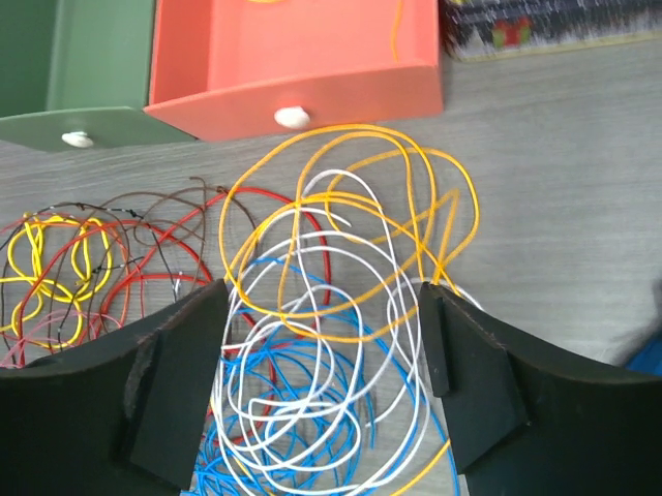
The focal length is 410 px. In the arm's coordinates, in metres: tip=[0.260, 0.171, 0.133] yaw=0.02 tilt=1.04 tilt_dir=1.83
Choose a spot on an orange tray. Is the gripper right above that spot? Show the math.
Orange tray: at (235, 61)
Where the gripper would land: (395, 297)
Gap right in the image: about -0.122 m
Gap up in the image: about 0.182 m
Image right, in the arm's axes = (cos(yaw), sin(yaw)) = (cos(0.02), sin(0.02)) = (1.000, 0.020)
Image up, in the arm's axes = (-sin(yaw), cos(yaw)) = (-0.020, 1.000)
Move = gap right * image right + gap up * image up = -0.122 * (1.000, 0.020) + 0.182 * (-0.020, 1.000) = (-0.126, 0.180) m
New position = tip + move = (0.260, 0.171) + (-0.126, 0.180) = (0.134, 0.351) m
Length of the move = sqrt((-0.126)^2 + 0.180^2) = 0.220 m
Lined up (within 0.02 m)? 0.220 >= 0.02, so no
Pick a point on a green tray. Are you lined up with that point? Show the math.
Green tray: at (74, 56)
Where the gripper would land: (395, 297)
Gap right in the image: about -0.303 m
Gap up in the image: about 0.226 m
Image right, in the arm's axes = (cos(yaw), sin(yaw)) = (cos(0.02), sin(0.02)) = (1.000, 0.020)
Image up, in the arm's axes = (-sin(yaw), cos(yaw)) = (-0.020, 1.000)
Move = gap right * image right + gap up * image up = -0.303 * (1.000, 0.020) + 0.226 * (-0.020, 1.000) = (-0.308, 0.220) m
New position = tip + move = (0.260, 0.171) + (-0.308, 0.220) = (-0.048, 0.391) m
Length of the move = sqrt((-0.308)^2 + 0.220^2) = 0.379 m
Lined up (within 0.02 m)? 0.379 >= 0.02, so no
